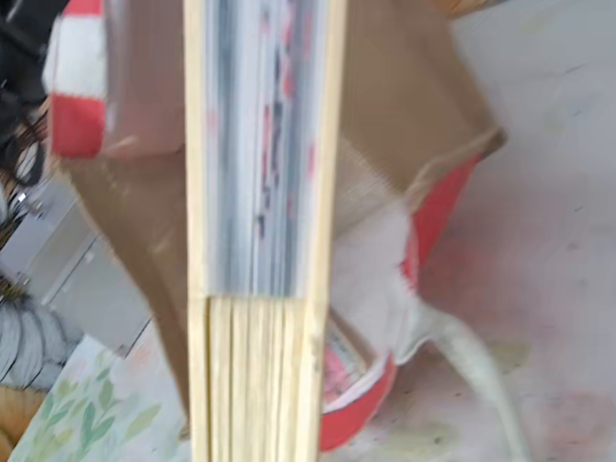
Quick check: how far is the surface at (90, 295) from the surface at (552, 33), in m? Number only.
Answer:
0.54
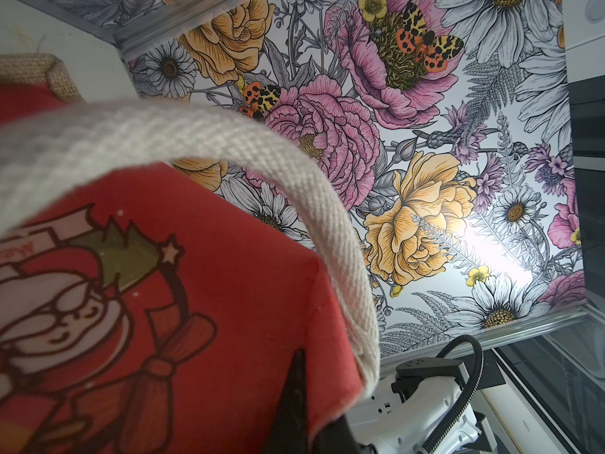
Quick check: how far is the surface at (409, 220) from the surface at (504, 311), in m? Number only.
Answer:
0.43
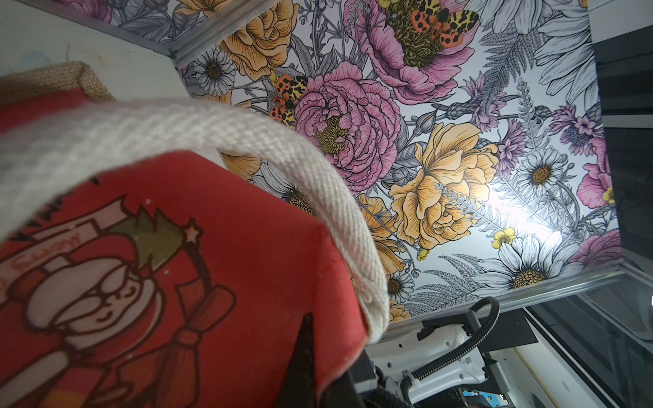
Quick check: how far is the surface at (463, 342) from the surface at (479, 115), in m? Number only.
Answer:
0.55
